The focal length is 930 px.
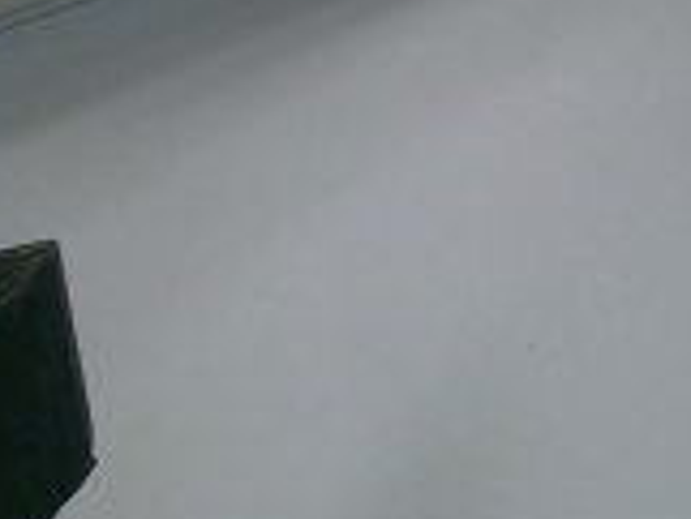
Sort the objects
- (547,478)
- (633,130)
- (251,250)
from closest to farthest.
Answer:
(547,478) < (251,250) < (633,130)

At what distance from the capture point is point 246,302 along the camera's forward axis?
0.211 m

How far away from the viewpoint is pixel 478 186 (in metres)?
0.247

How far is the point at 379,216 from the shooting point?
23.4 cm

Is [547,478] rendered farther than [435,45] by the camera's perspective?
No

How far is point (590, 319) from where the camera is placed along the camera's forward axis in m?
0.218

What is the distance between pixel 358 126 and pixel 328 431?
9.9 centimetres

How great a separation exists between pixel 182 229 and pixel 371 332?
0.052 meters

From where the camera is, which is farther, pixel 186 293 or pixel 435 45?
pixel 435 45

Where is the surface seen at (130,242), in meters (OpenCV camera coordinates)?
(-0.048, -0.004, 0.219)

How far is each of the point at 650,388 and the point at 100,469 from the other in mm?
119

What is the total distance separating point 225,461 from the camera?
0.182 meters

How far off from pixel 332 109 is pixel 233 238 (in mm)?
58

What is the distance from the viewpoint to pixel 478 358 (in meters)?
0.206

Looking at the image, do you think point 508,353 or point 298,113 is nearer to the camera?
point 508,353

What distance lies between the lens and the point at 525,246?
0.764 ft

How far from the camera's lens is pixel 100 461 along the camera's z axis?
0.588 feet

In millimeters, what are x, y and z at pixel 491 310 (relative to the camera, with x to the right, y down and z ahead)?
(35, 12, 216)

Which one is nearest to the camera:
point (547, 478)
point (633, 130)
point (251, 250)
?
point (547, 478)

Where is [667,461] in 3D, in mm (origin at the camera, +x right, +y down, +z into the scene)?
(69, 43, 192)

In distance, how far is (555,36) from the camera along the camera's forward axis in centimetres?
30.2

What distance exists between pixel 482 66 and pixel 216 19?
8.1cm

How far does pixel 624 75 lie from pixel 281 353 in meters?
0.158
